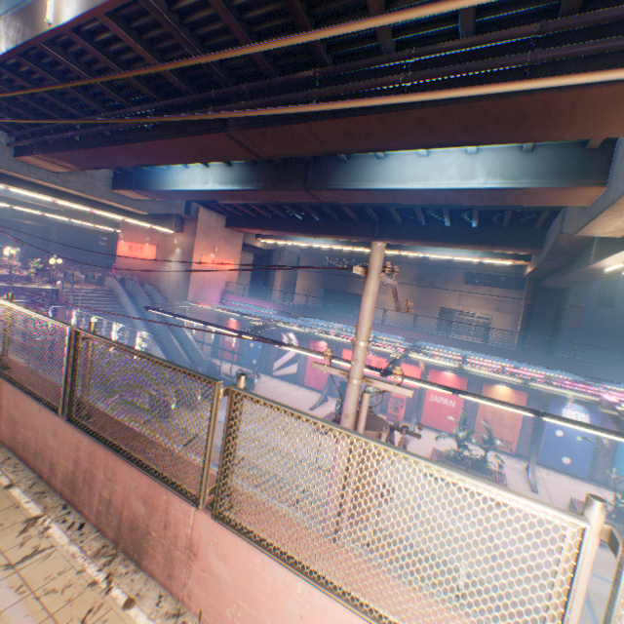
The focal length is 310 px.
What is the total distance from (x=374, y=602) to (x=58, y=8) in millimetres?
14604

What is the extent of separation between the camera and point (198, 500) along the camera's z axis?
283 cm

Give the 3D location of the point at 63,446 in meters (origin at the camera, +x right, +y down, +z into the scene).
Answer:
(-3.19, 1.72, 4.01)

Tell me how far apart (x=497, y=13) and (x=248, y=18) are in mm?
5658

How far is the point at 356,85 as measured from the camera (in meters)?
7.90

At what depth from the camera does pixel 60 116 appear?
14711 mm

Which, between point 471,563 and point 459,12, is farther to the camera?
point 471,563

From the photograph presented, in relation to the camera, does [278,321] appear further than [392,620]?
Yes

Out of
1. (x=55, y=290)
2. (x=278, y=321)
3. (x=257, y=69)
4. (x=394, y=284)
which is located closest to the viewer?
(x=394, y=284)

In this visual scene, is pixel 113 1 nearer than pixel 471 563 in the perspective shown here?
Yes

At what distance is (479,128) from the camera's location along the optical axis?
791cm

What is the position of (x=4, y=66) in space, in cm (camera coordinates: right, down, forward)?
(-1148, -915, 1164)

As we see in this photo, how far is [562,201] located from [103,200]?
26905mm

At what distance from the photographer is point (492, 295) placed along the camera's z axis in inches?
1564

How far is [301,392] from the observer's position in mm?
27344

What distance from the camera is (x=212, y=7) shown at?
24.0 feet

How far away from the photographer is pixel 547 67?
20.9 ft

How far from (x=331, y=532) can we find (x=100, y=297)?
95.1 feet

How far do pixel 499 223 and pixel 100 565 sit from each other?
24651 mm

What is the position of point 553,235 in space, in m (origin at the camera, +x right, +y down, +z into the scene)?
(13.26, -4.20, 17.14)

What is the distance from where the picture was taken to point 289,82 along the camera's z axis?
29.2 ft

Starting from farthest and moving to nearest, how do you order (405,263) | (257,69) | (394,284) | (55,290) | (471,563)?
(405,263) > (55,290) > (471,563) > (257,69) > (394,284)

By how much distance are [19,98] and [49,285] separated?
15066 mm
